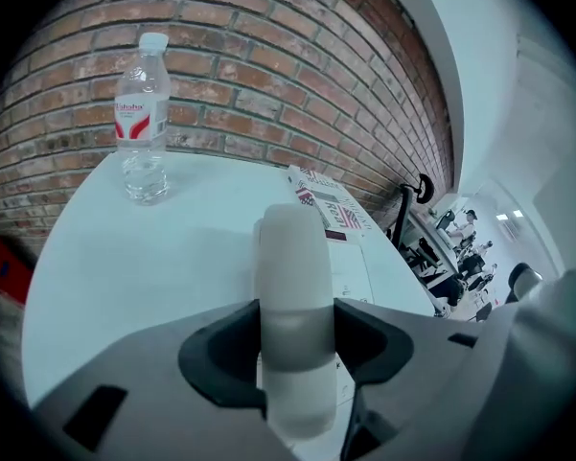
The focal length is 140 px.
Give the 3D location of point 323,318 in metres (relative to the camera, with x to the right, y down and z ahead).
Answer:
(0.020, 0.051, 0.075)

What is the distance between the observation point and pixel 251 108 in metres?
0.292

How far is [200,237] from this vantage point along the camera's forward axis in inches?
7.62

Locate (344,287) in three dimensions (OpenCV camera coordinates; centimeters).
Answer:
(6.7, 6.8, 15.9)

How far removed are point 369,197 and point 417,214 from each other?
1052 millimetres

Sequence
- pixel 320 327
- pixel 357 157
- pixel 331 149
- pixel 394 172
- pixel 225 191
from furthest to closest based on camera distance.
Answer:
pixel 394 172 → pixel 357 157 → pixel 331 149 → pixel 225 191 → pixel 320 327

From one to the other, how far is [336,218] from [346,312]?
0.261 meters

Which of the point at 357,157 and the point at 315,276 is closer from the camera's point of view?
the point at 315,276

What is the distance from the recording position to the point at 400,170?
0.697 m

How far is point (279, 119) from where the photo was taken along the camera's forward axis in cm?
33.6

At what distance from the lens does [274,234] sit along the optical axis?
99mm

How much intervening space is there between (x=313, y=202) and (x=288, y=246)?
246mm

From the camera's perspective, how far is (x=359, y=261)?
190mm

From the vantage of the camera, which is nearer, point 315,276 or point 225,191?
point 315,276

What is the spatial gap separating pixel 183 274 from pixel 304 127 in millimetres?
458

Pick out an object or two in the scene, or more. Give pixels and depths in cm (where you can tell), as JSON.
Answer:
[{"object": "white handset", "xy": [292, 303], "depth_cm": 7.5}, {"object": "bottle", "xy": [142, 120]}]

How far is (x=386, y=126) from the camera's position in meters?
0.440

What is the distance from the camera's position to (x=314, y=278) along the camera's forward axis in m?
0.082
